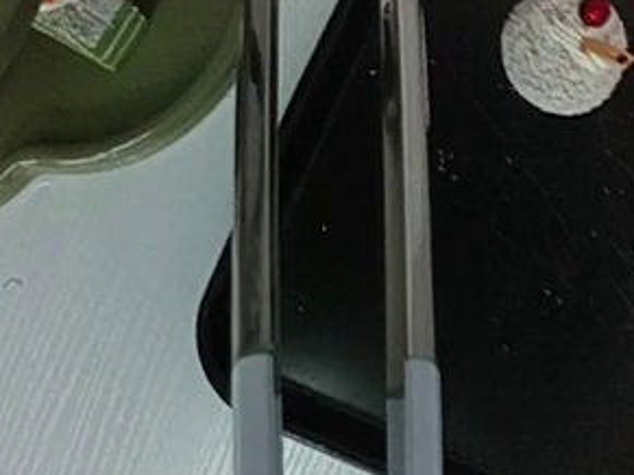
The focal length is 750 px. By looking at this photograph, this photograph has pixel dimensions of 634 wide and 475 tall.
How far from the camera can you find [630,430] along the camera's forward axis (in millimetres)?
310

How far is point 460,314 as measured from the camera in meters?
0.315

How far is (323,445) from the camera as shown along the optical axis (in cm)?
29.4

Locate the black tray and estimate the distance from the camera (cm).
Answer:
[541,297], 31.3 cm

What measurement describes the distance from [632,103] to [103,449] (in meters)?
0.286

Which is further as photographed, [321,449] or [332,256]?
[332,256]

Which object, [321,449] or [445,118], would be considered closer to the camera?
[321,449]

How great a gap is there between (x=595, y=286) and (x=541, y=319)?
0.029 m

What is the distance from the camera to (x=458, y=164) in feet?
1.038

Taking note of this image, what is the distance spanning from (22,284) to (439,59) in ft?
0.693

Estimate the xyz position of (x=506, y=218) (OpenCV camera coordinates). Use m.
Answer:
(0.081, -0.008, 0.315)

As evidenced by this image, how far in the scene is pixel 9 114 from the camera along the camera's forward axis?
321 mm

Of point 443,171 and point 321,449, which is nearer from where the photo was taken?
point 321,449

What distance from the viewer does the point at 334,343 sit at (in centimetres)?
31.6

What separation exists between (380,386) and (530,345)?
0.068m

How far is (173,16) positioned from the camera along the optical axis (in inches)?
12.60

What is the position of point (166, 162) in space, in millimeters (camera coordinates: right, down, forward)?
(-66, -33, 323)

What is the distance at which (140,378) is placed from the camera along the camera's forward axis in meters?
0.321
